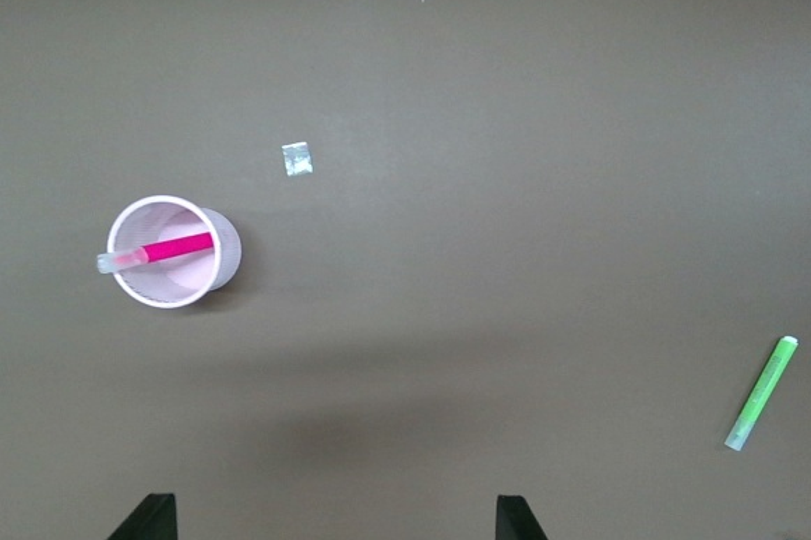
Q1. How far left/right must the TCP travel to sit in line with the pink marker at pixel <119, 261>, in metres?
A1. 0.190 m left.

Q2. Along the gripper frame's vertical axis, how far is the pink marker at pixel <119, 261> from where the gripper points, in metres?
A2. 0.072 m up.

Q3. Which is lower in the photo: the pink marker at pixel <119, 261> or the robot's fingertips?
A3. The robot's fingertips.

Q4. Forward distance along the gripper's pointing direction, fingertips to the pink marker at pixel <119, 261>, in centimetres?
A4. 26.8 cm.

